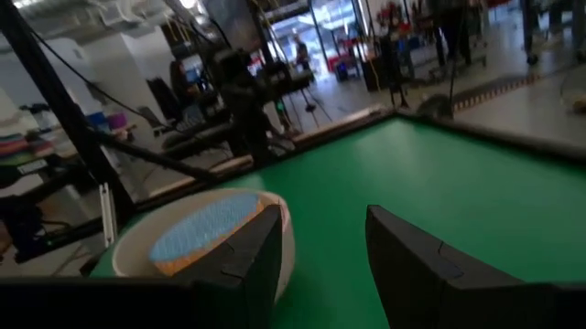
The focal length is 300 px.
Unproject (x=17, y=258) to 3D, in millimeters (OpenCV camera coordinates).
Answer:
(-682, 228, 724)

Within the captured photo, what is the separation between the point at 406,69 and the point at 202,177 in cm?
399.6

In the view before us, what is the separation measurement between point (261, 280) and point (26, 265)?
930mm

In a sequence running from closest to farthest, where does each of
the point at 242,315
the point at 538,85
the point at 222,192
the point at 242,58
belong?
the point at 242,315 < the point at 222,192 < the point at 242,58 < the point at 538,85

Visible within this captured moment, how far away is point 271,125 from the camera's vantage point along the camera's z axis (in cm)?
74.4

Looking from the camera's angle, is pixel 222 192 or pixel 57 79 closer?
pixel 222 192

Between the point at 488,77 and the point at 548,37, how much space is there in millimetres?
842

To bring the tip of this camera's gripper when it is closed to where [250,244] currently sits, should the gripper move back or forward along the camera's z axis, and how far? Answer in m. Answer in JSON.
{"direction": "back", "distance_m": 0.036}

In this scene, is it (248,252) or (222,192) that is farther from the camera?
(222,192)

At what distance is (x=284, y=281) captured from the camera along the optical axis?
0.285 metres

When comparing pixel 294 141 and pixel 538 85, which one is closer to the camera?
pixel 294 141

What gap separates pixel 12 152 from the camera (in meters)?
1.658

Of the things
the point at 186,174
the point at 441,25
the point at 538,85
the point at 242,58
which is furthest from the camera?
the point at 441,25

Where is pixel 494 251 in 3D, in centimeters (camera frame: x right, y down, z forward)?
(19.2, 8.3, 28.4)

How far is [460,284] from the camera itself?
0.184 ft

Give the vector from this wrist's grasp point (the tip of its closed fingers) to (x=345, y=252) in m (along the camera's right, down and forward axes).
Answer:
(0.050, 0.087, 0.250)

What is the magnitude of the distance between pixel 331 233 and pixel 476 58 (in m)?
4.783

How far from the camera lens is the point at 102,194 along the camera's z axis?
67.5 cm

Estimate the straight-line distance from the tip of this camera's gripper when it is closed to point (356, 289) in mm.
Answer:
226

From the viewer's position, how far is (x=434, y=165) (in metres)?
0.480

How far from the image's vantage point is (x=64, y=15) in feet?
11.699

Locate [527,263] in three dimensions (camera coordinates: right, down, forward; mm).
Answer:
(206, 87, 261)

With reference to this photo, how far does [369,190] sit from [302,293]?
0.712ft

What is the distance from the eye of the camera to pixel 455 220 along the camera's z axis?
344 millimetres

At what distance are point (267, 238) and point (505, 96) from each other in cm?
360.5

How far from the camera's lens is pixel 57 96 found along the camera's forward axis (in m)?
0.623

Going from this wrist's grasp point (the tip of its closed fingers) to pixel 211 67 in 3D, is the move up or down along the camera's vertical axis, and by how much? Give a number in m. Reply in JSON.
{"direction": "up", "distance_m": 0.210}
